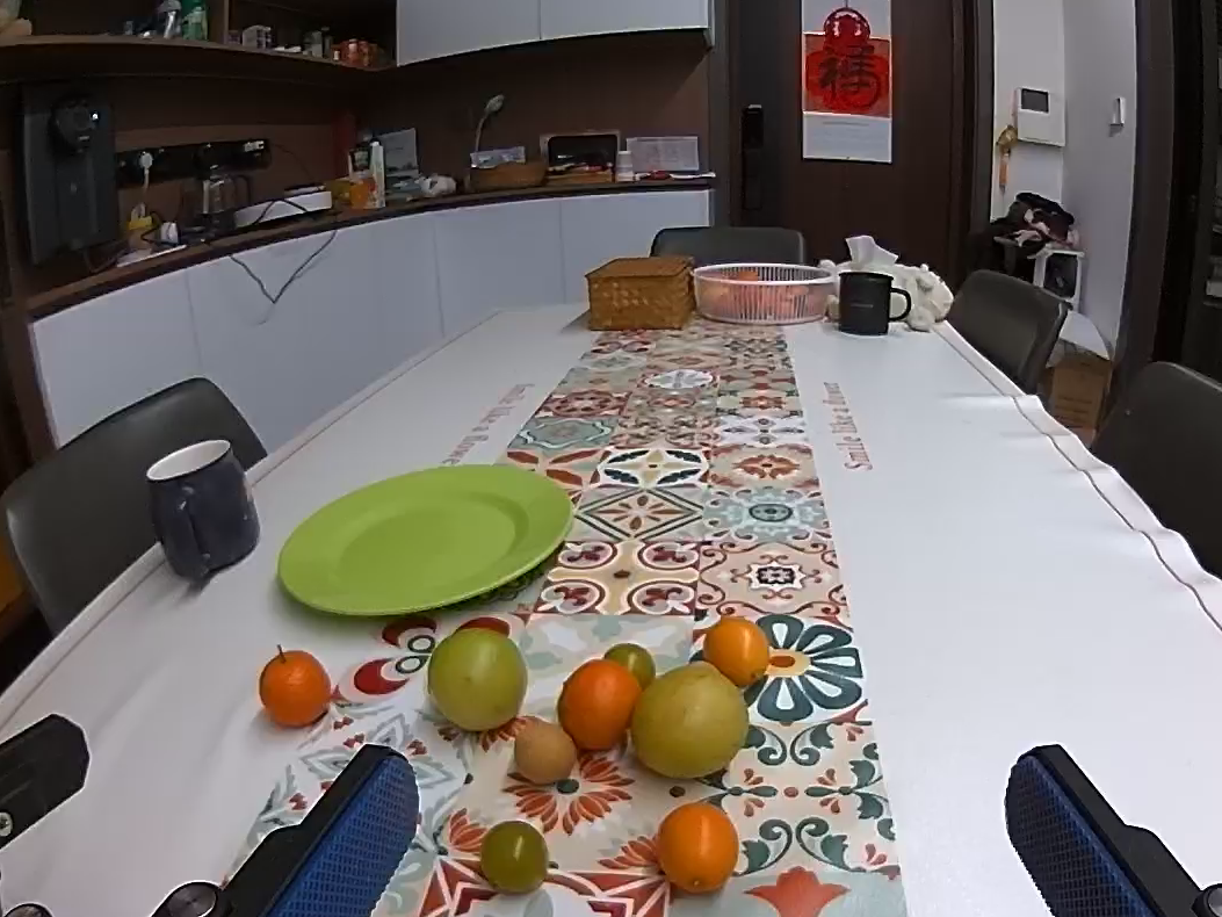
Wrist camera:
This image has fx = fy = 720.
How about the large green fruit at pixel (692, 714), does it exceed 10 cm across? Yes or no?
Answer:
No.
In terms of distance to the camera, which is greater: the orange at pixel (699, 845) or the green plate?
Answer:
The green plate.
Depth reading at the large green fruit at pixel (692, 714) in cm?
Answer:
29 cm.
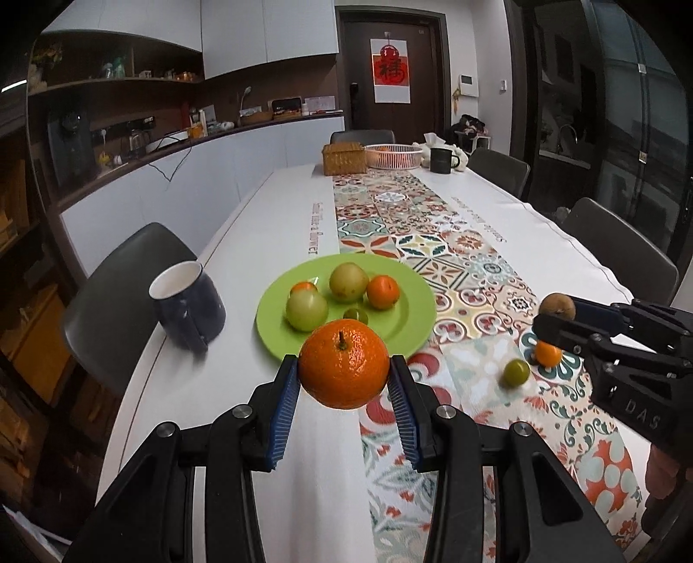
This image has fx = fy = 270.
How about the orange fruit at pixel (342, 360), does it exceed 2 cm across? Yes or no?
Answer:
Yes.
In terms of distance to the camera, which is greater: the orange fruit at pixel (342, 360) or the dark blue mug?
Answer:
The dark blue mug.
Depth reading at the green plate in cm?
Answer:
29 cm.
